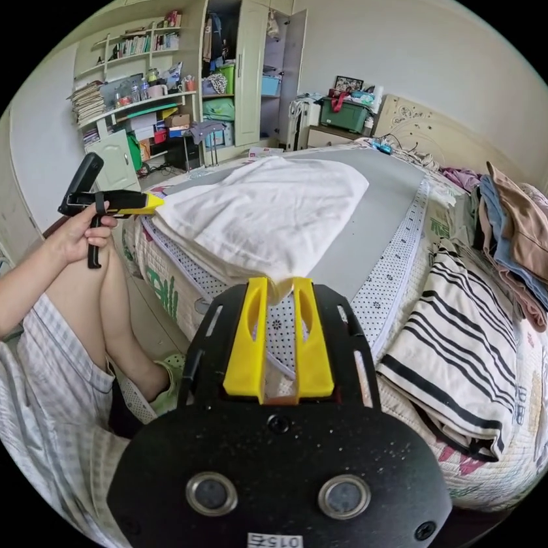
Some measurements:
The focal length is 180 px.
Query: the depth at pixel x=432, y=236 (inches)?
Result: around 16.3 in
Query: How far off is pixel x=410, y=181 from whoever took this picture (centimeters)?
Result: around 74.9 cm
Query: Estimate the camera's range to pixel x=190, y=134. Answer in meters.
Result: around 1.498 m
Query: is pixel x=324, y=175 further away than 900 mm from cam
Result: no
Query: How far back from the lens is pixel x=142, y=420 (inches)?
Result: around 11.9 in
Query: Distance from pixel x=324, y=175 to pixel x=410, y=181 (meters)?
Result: around 0.757 m
